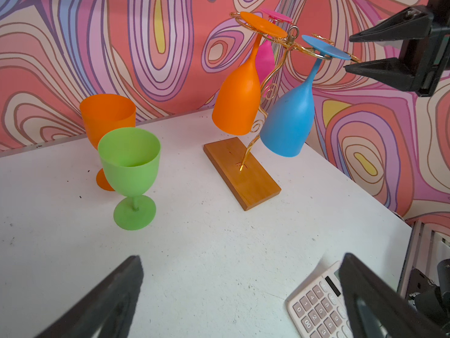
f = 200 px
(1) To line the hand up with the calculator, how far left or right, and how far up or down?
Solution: The move is 14.0 centimetres right and 30.1 centimetres down.
